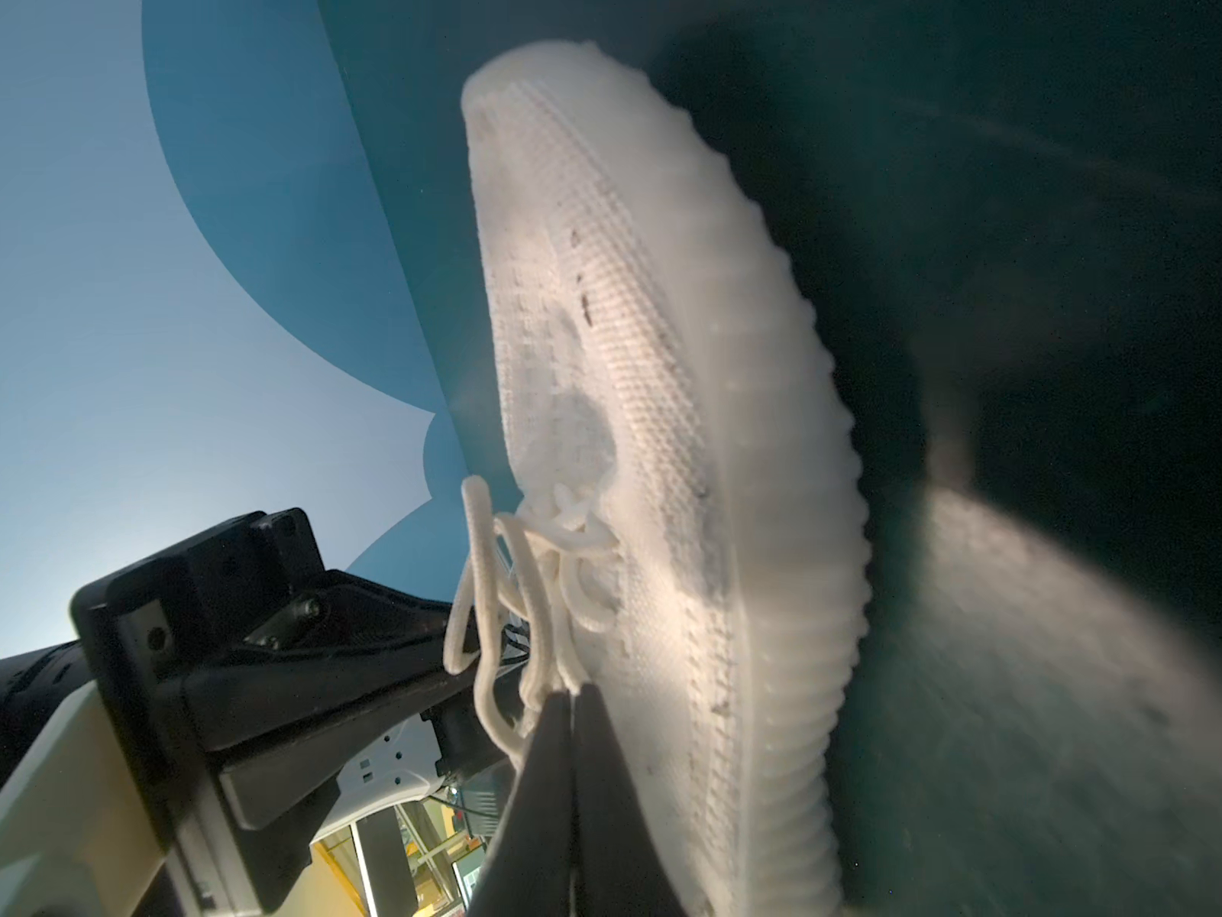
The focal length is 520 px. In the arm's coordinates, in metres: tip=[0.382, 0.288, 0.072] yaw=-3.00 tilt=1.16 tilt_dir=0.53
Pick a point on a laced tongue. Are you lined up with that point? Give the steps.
Laced tongue: pixel (536, 590)
Where the gripper would land, going straight down: (688, 643)
Offset right in the image ≈ -0.025 m
Offset up in the image ≈ -0.004 m
Image right, in the arm's axes = (cos(yaw), sin(yaw)) = (cos(-3.00), sin(-3.00)) = (-0.990, -0.141)
Image up, in the arm's axes = (-sin(yaw), cos(yaw)) = (0.141, -0.990)
Move = offset right * image right + offset up * image up = -0.025 * (-0.990, -0.141) + (-0.004) * (0.141, -0.990) = (0.024, 0.007) m
Target = tip + move = (0.382, 0.288) + (0.024, 0.007) = (0.406, 0.295) m
Distance to move = sqrt(0.024^2 + 0.007^2) = 0.025 m
Lined up (within 0.02 m)? 0.025 >= 0.02, so no
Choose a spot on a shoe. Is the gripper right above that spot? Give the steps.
Shoe: pixel (683, 536)
Where the gripper would land, going straight down: (688, 643)
Offset right in the image ≈ -0.009 m
Offset up in the image ≈ 0.024 m
Image right, in the arm's axes = (cos(yaw), sin(yaw)) = (cos(-3.00), sin(-3.00)) = (-0.990, -0.141)
Image up, in the arm's axes = (-sin(yaw), cos(yaw)) = (0.141, -0.990)
Move = offset right * image right + offset up * image up = -0.009 * (-0.990, -0.141) + 0.024 * (0.141, -0.990) = (0.012, -0.022) m
Target = tip + move = (0.382, 0.288) + (0.012, -0.022) = (0.394, 0.266) m
Distance to move = sqrt(0.012^2 + (-0.022)^2) = 0.025 m
Lined up (within 0.02 m)? 0.025 >= 0.02, so no
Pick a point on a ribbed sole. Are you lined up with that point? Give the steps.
Ribbed sole: pixel (739, 313)
Where the gripper would land, going straight down: (688, 643)
Offset right in the image ≈ -0.021 m (as if seen from straight overhead; perspective puts the point's pixel right of the landing spot)
Offset up in the image ≈ 0.057 m
Image right, in the arm's axes = (cos(yaw), sin(yaw)) = (cos(-3.00), sin(-3.00)) = (-0.990, -0.141)
Image up, in the arm's axes = (-sin(yaw), cos(yaw)) = (0.141, -0.990)
Move = offset right * image right + offset up * image up = -0.021 * (-0.990, -0.141) + 0.057 * (0.141, -0.990) = (0.029, -0.053) m
Target = tip + move = (0.382, 0.288) + (0.029, -0.053) = (0.411, 0.235) m
Distance to move = sqrt(0.029^2 + (-0.053)^2) = 0.060 m
Lined up (within 0.02 m)? 0.060 >= 0.02, so no
